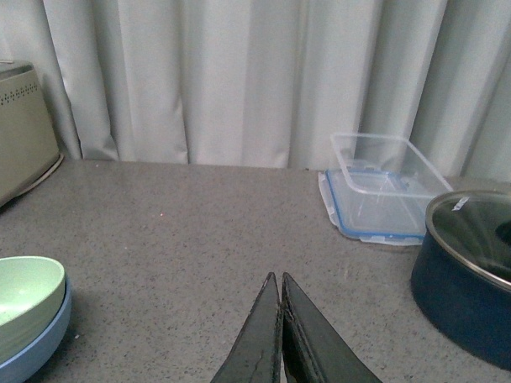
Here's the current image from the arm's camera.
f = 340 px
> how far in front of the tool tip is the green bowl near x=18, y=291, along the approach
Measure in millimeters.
Looks like 159 mm.
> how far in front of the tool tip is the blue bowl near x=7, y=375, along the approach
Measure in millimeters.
Looks like 67 mm.
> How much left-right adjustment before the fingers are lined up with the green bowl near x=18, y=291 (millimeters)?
From here, 224 mm to the left.
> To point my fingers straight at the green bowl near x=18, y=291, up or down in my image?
Down from the camera's view.
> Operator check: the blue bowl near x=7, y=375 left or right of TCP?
The answer is left.
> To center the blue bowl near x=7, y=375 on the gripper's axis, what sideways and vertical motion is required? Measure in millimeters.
Move the gripper 175 mm to the left and 153 mm down.
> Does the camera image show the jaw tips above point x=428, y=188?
No.
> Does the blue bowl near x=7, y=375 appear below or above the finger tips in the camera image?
In the camera image, the blue bowl near x=7, y=375 is below the finger tips.
